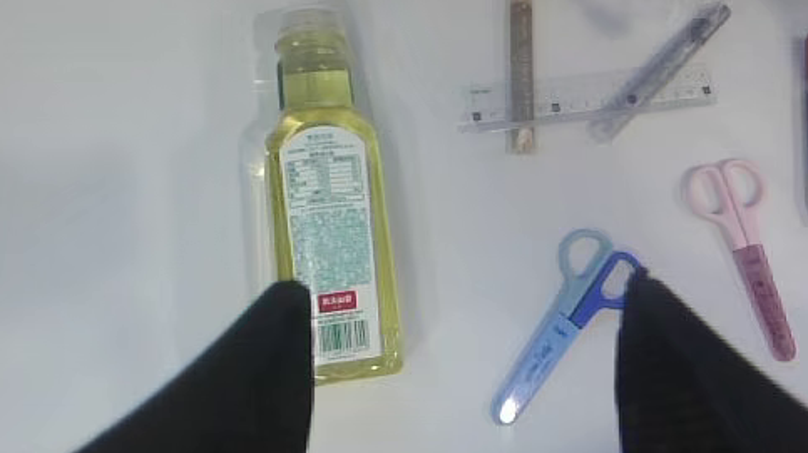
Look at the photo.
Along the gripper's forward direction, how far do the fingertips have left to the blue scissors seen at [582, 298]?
30.6 cm forward.
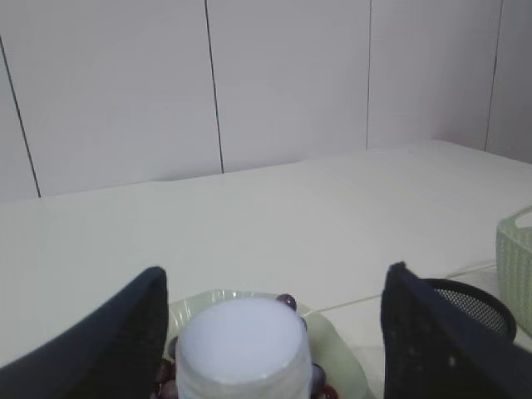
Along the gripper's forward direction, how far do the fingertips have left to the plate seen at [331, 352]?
15.9 cm forward.
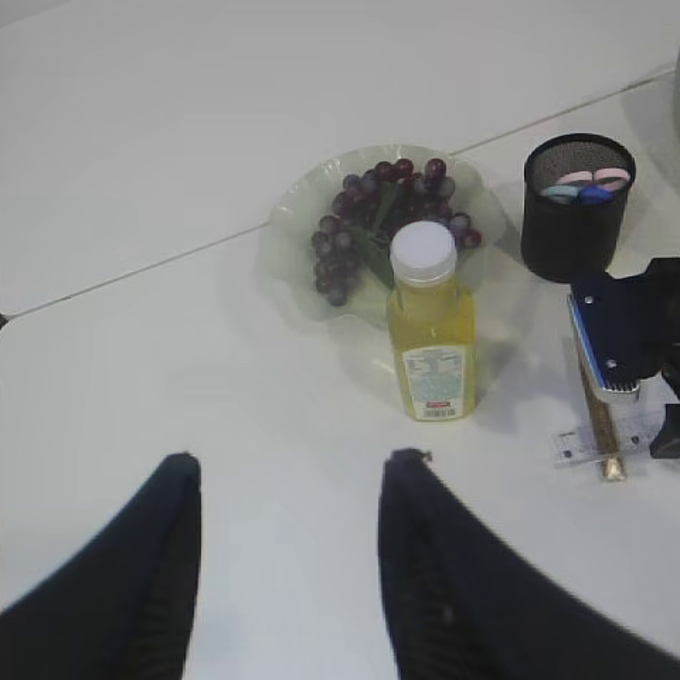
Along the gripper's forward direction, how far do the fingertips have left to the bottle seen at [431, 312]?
32.9 cm forward.
